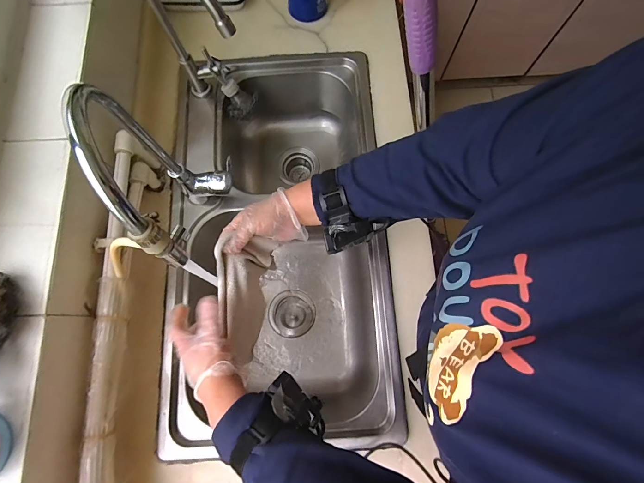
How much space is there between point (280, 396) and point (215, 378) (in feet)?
0.26

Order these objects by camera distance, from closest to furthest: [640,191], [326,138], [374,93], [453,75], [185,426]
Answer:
[640,191] < [185,426] < [326,138] < [374,93] < [453,75]

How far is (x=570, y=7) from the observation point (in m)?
1.10

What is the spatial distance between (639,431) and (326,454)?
0.25 m

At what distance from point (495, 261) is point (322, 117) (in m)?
0.65

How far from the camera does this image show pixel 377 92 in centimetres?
91.0

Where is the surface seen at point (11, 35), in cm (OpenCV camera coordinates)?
(-48.4, -32.1, 51.0)

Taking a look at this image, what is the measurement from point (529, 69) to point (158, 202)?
63.47 inches

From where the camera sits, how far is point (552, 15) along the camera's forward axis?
44.65 inches

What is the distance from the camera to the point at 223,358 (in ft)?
1.29

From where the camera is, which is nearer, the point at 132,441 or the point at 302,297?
the point at 132,441

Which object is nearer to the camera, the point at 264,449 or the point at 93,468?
the point at 264,449

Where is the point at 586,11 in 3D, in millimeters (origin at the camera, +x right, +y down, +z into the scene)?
(912, -793, 1103)

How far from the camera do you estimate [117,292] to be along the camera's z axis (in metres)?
0.49

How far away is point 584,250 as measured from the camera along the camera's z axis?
0.21 meters

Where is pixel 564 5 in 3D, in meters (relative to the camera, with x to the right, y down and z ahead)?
(0.829, -0.806, 1.094)

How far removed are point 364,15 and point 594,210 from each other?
0.76 metres

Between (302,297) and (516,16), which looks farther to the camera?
(516,16)

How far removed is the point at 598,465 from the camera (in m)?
0.17

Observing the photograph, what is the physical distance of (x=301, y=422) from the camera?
1.202 feet

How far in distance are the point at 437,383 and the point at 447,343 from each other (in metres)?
0.04

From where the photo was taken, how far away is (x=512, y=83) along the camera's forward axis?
150.5 cm

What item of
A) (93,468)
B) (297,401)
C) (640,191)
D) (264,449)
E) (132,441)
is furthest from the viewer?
(132,441)
